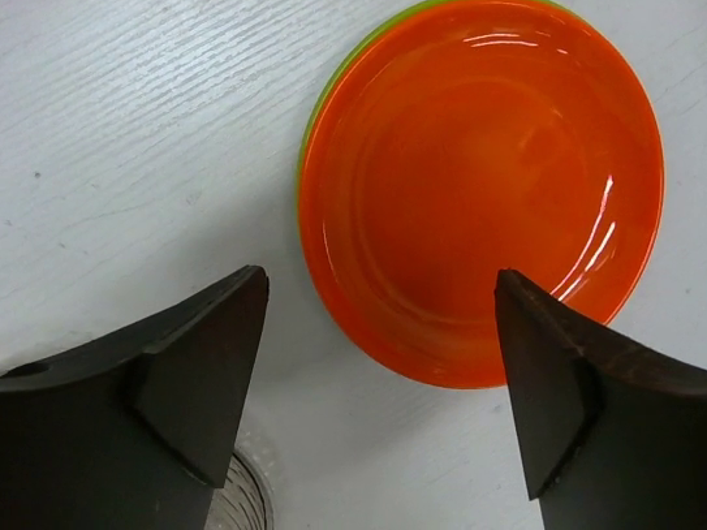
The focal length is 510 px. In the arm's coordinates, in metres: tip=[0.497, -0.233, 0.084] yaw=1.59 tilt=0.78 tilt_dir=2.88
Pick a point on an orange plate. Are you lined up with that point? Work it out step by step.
Orange plate: at (482, 136)
Spot straight below the gripper: (350, 248)
Gap right in the image ≈ 0.056 m
Gap up in the image ≈ 0.043 m
Image right, in the arm's axes = (cos(yaw), sin(yaw)) = (cos(1.59), sin(1.59)) = (-0.019, 1.000)
Image up, in the arm's axes = (-sin(yaw), cos(yaw)) = (-1.000, -0.019)
Move = gap right * image right + gap up * image up = 0.056 * (-0.019, 1.000) + 0.043 * (-1.000, -0.019) = (-0.044, 0.055) m
New position = tip + move = (0.497, -0.233) + (-0.044, 0.055) = (0.453, -0.178) m
Distance to move = sqrt((-0.044)^2 + 0.055^2) = 0.070 m
Lined up (within 0.02 m)? 0.070 >= 0.02, so no
